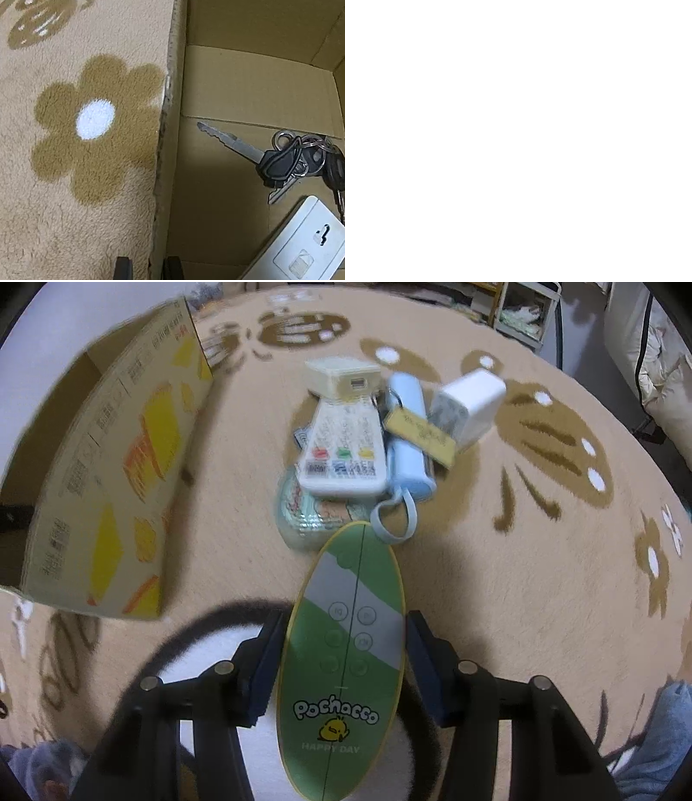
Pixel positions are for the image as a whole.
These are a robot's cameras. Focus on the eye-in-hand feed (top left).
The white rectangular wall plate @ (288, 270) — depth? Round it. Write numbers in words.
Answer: Fifteen centimetres
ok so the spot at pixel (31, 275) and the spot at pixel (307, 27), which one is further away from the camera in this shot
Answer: The spot at pixel (307, 27)
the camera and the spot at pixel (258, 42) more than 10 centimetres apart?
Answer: Yep
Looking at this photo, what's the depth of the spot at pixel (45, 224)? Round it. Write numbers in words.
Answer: Eighteen centimetres
